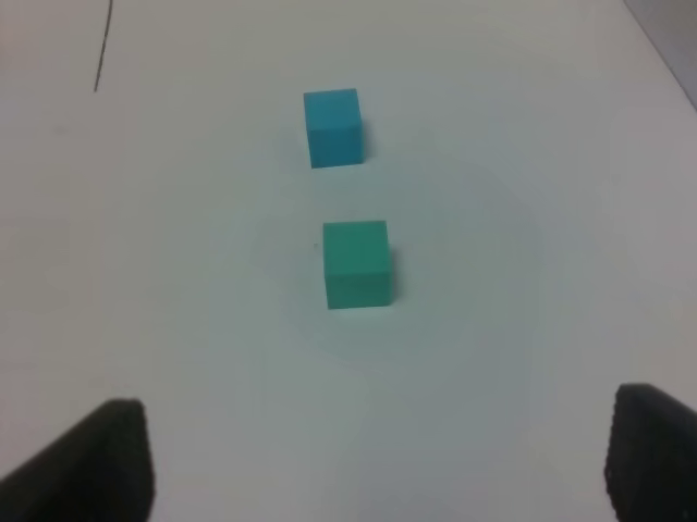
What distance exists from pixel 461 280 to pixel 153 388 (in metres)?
0.205

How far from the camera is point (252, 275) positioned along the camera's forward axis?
17.46 inches

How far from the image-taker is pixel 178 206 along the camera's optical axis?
0.485 metres

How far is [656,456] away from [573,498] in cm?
27.7

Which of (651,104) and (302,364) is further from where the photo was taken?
(651,104)

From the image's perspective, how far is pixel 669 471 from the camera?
96mm

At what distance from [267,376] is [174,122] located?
253mm

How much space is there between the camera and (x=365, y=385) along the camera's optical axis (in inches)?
15.45

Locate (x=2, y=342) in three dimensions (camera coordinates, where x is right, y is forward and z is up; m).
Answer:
(-0.214, 0.412, -0.049)

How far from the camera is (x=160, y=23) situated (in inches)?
24.99

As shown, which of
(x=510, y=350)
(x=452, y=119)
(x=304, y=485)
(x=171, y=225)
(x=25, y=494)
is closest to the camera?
(x=25, y=494)

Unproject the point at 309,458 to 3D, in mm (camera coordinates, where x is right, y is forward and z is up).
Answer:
(-22, 365, -108)

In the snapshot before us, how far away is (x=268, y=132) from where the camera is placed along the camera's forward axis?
1.756 ft

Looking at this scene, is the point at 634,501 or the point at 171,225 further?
the point at 171,225

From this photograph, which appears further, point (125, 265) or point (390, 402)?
point (125, 265)

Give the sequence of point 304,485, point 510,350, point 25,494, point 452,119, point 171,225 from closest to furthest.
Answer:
point 25,494
point 304,485
point 510,350
point 171,225
point 452,119

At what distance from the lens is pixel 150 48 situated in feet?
1.998

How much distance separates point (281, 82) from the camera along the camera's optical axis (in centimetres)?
57.7

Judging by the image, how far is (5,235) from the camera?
18.41 inches

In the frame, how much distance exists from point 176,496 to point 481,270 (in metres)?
0.234

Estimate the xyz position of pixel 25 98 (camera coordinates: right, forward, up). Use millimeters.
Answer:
(-274, 564, 138)

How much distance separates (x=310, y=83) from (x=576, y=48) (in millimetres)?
244

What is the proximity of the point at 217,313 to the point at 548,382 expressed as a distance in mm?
208
